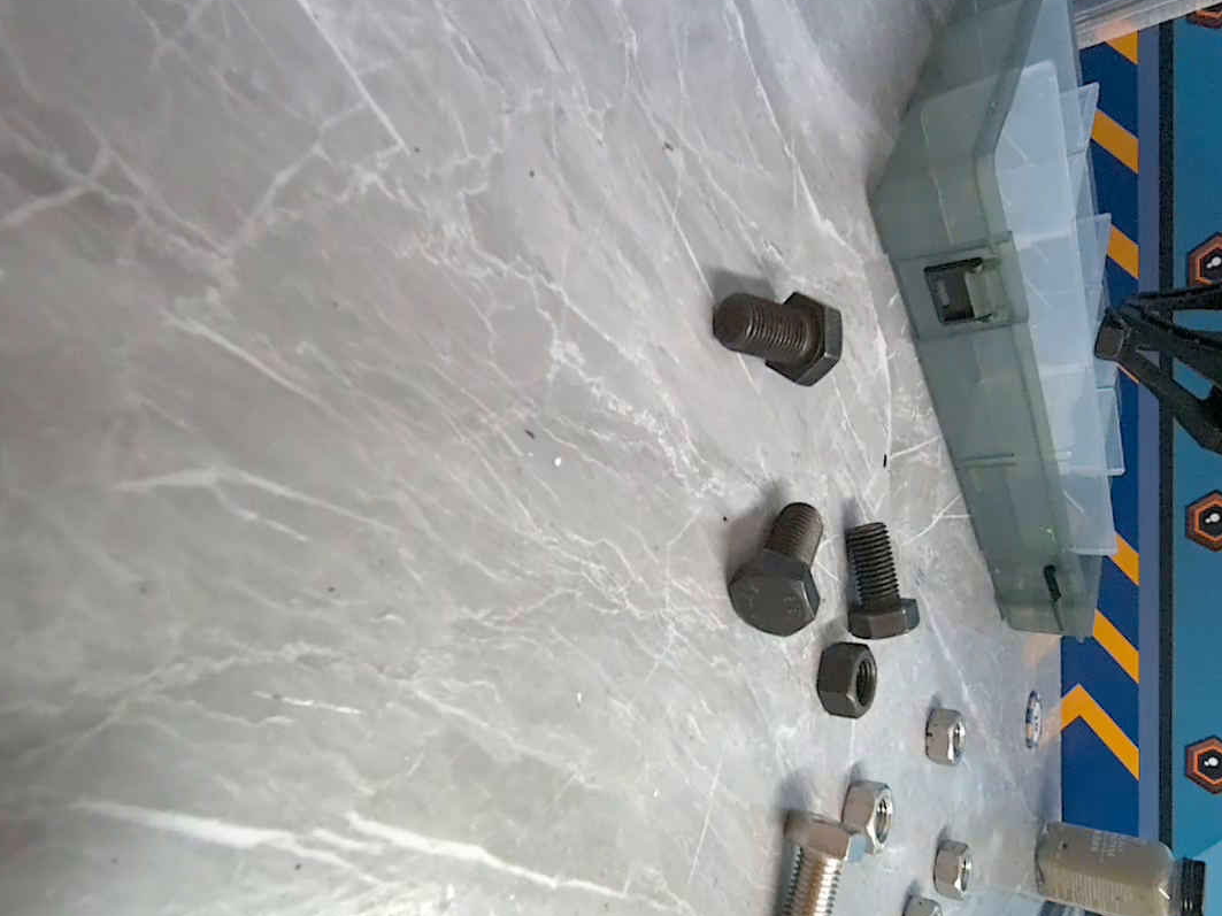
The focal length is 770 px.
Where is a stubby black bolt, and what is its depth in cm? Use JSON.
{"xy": [883, 616], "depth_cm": 29.6}
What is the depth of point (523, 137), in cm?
16.8
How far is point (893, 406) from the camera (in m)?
0.341
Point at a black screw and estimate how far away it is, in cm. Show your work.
Pixel: (776, 592)
Edges: (753, 626), (822, 529)
Size in pixels = sqrt((822 - 753)**2 + (626 - 529)**2) = 119 px
Physical size ~ 3.8 cm
Depth = focal length * physical size / size in pixels = 770 * 3.8 / 119 = 24.6 cm
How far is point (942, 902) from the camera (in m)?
0.409
